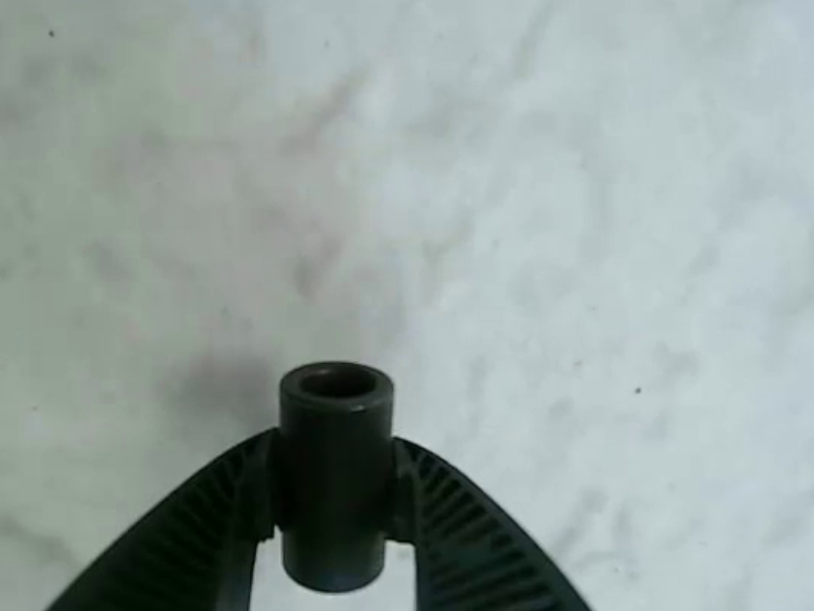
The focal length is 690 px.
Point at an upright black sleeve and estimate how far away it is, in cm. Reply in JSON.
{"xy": [337, 439], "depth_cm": 11.3}
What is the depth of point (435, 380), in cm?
14.5
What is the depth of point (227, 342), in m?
0.14
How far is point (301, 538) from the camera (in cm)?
12.2
